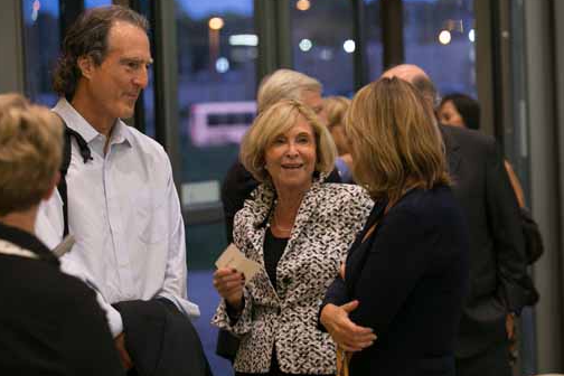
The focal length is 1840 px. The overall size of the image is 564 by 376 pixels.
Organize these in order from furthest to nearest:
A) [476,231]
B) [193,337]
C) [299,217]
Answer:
[476,231] → [299,217] → [193,337]

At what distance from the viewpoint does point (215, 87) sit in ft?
37.2

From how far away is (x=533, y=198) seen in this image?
33.5 feet

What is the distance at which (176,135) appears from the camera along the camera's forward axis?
843 centimetres

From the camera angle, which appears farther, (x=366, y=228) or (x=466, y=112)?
(x=466, y=112)

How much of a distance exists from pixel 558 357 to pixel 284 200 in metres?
4.44

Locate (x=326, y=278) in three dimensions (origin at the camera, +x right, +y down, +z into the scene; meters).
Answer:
(0.14, 0.29, 5.87)

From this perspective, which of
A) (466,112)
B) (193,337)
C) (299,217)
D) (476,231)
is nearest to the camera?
(193,337)

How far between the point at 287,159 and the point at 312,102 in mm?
1238

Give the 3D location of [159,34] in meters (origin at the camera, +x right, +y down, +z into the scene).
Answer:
(-0.55, -0.68, 8.20)

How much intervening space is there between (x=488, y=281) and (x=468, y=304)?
0.12 m

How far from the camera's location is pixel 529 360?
10.2 meters

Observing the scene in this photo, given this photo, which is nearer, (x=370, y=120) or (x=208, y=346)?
(x=370, y=120)

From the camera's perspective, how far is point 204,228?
1069 centimetres

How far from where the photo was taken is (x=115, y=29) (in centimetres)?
504

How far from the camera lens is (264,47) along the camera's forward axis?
11322 millimetres

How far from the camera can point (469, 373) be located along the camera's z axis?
728cm

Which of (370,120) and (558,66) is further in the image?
(558,66)

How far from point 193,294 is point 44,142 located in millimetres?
8260

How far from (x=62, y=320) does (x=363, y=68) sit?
31.4 ft

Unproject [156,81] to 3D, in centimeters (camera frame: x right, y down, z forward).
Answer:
(-57, -48, 827)

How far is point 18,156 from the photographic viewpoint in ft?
10.6

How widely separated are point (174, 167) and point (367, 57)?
432cm
